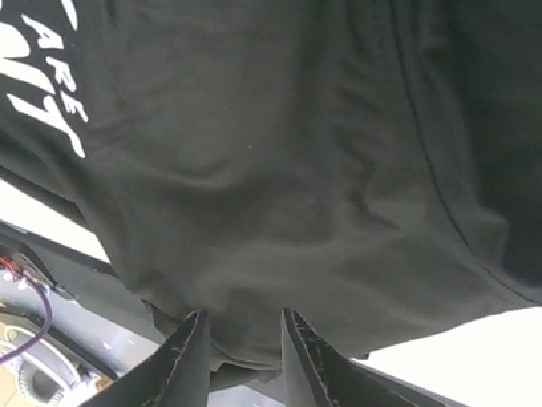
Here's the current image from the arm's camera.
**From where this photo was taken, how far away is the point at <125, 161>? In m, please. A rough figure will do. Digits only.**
0.24

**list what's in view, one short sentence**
A dark garment with white lettering, two gripper fingers, a white surface, and some cables at the lower left.

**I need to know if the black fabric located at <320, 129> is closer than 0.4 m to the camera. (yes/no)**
Yes.

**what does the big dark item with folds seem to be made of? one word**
Fabric

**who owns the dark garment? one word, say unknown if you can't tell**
Unknown

